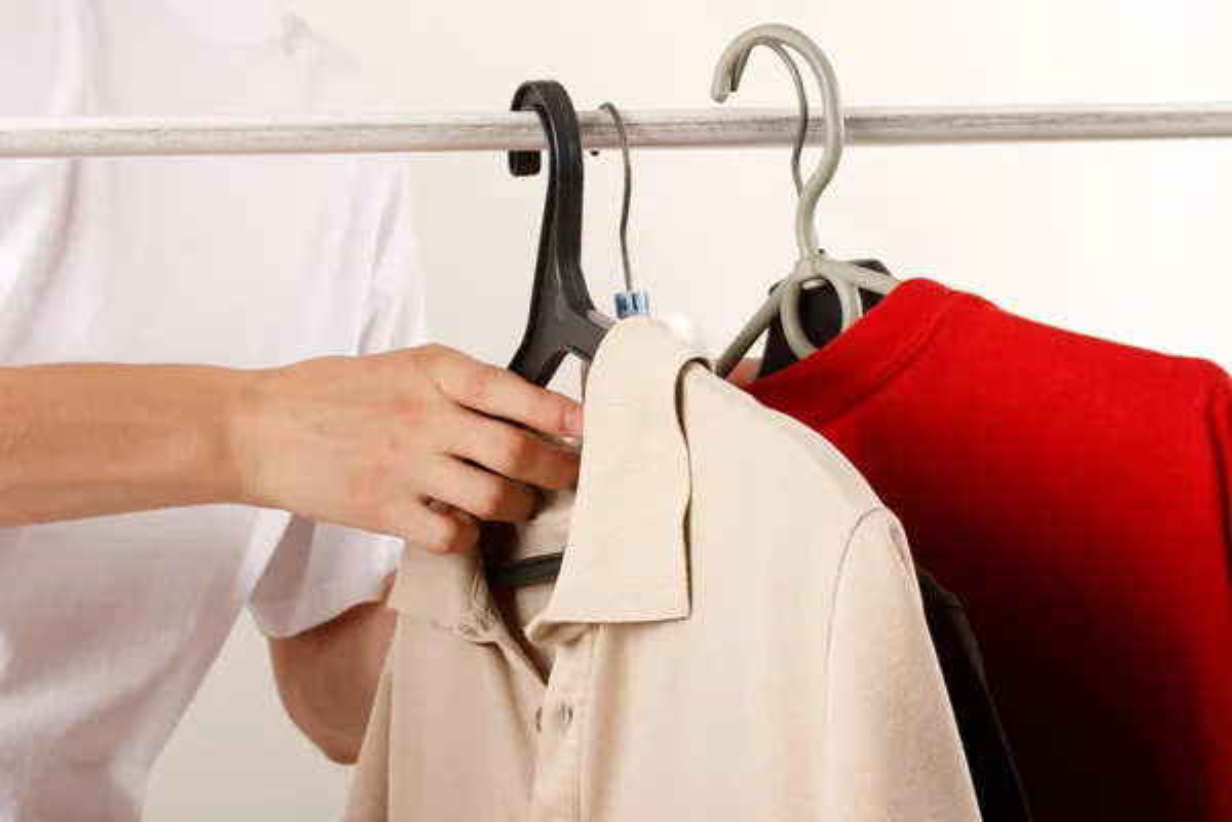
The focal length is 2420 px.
(1) Distance of the gray hanger hook @ (828,109) from the lens in cm? Return JSON.
Solution: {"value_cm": 103.0}
(2) Distance of the black plastic hanger @ (553,274) from the lens in cm? Return JSON.
Solution: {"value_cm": 98.9}
(3) Distance of the black hanger hook @ (557,163) from the lens in cm? Return JSON.
Solution: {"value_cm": 99.2}
(4) Distance of the polo shirt collar @ (604,506) from the lens in cm? Return JSON.
Solution: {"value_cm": 92.4}
(5) Distance of the gray plastic hanger @ (805,202) from the lens in cm? Return JSON.
Solution: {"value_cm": 104.7}
